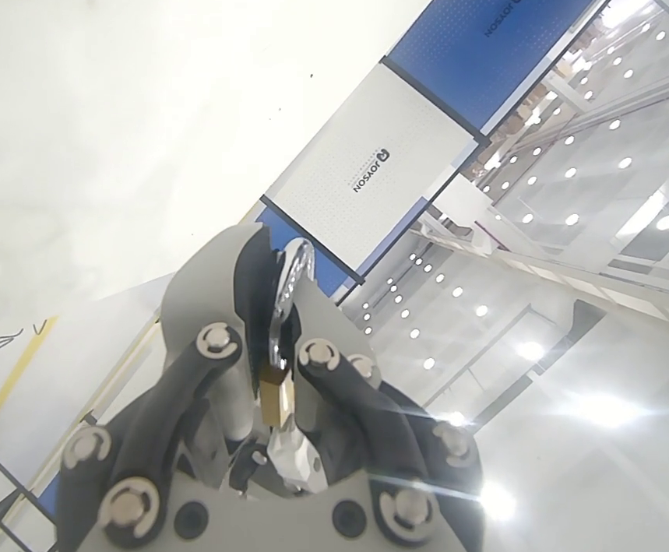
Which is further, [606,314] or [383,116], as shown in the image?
[606,314]

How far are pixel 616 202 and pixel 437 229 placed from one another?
130.74 inches

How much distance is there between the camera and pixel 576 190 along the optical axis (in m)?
6.334

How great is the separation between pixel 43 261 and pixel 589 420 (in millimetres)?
6078

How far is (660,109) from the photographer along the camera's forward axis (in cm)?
492.6

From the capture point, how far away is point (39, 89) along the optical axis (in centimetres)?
13.6

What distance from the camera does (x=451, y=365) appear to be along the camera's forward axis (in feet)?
24.695

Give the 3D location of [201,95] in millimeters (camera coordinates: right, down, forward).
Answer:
(-94, -128, 249)

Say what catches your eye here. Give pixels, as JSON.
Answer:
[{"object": "silver shackle", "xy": [294, 269]}]

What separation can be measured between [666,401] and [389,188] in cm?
394.9

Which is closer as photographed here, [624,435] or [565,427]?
[624,435]

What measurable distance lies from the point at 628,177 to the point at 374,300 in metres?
4.903

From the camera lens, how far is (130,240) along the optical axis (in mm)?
331

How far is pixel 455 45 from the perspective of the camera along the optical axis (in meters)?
2.862

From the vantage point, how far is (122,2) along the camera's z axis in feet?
0.462

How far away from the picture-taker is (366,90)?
299.2cm

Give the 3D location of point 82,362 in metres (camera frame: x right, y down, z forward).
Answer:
(-1.850, 0.646, 2.512)

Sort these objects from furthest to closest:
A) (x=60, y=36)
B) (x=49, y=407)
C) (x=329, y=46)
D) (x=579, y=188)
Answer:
(x=579, y=188), (x=49, y=407), (x=329, y=46), (x=60, y=36)
